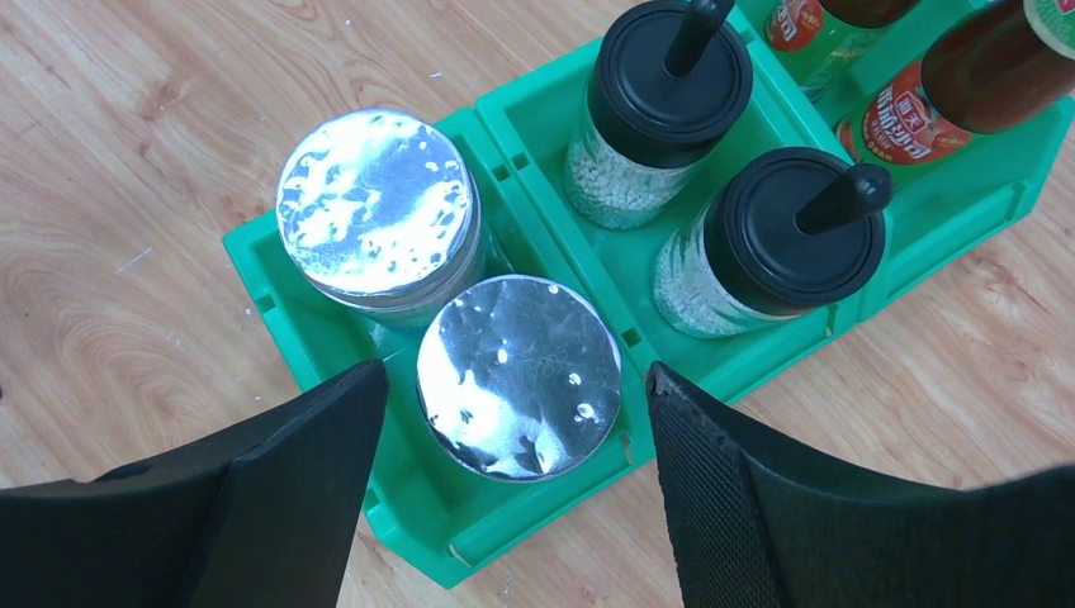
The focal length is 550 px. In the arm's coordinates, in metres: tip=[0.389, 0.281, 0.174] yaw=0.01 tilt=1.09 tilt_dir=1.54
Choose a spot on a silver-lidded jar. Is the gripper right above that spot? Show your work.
Silver-lidded jar: at (378, 203)
Spot straight below the gripper: (510, 371)
Error right in the image ~ -0.038 m
Error up in the image ~ 0.046 m
Image right, in the arm's axes = (cos(yaw), sin(yaw)) = (cos(0.01), sin(0.01)) = (1.000, 0.010)
Image up, in the arm's axes = (-sin(yaw), cos(yaw)) = (-0.010, 1.000)
Move = error right * image right + error up * image up = -0.038 * (1.000, 0.010) + 0.046 * (-0.010, 1.000) = (-0.038, 0.046) m
Goal = tip + move = (0.389, 0.281) + (-0.038, 0.046) = (0.351, 0.327) m
Distance to move = sqrt((-0.038)**2 + 0.046**2) = 0.060 m
Lined up (within 0.02 m)? 0.060 >= 0.02, so no
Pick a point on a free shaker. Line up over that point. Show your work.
Free shaker: at (669, 85)
Spot straight below the gripper: (510, 371)
Error right in the image ~ 0.060 m
Error up in the image ~ 0.112 m
Image right, in the arm's axes = (cos(yaw), sin(yaw)) = (cos(0.01), sin(0.01)) = (1.000, 0.010)
Image up, in the arm's axes = (-sin(yaw), cos(yaw)) = (-0.010, 1.000)
Move = error right * image right + error up * image up = 0.060 * (1.000, 0.010) + 0.112 * (-0.010, 1.000) = (0.059, 0.113) m
Goal = tip + move = (0.389, 0.281) + (0.059, 0.113) = (0.448, 0.394) m
Distance to move = sqrt(0.059**2 + 0.113**2) = 0.127 m
Lined up before the move (within 0.02 m)? 0.127 >= 0.02, so no
